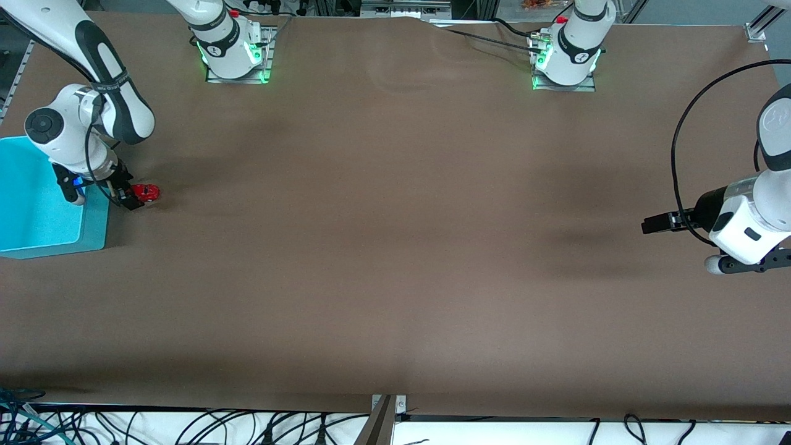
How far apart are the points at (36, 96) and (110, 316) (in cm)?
77.1
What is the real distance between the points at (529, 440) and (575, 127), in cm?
86.0
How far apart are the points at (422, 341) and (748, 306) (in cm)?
84.4
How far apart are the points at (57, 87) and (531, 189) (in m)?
1.480
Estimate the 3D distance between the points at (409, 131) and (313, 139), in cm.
28.4
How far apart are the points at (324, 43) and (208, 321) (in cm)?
90.4
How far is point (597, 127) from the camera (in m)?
1.196
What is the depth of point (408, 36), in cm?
128.1
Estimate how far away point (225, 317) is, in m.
1.021
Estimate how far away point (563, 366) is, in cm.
98.6
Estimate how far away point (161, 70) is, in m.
1.267
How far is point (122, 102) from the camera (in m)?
0.817
